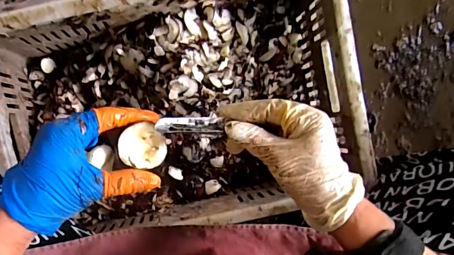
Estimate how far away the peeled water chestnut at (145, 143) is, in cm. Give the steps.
Edges: (117, 146), (167, 146)
Actual size ≈ 4.3 cm
Apparent size = 167 - 117 = 50 px
Focal length ≈ 370 px
Distance from the camera = focal length · actual size / apparent size = 370 · 4.3 / 50 = 31.8 cm
